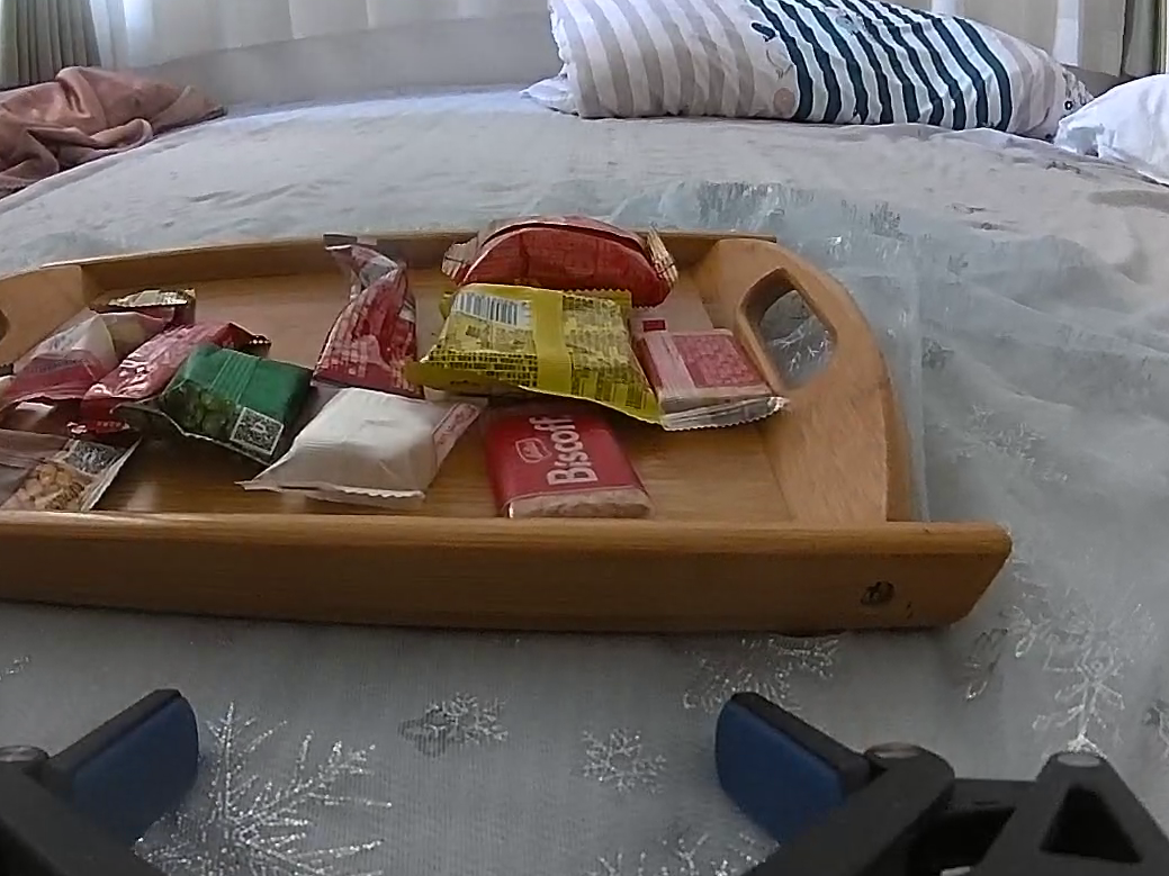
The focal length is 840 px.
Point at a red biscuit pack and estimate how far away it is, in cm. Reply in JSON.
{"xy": [558, 460], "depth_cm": 21.3}
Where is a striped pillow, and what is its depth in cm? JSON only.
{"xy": [639, 48], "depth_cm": 101.2}
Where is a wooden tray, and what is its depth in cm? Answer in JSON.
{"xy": [734, 496], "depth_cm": 20.9}
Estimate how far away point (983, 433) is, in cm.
22.0
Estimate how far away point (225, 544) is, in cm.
17.4
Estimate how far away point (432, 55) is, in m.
1.511
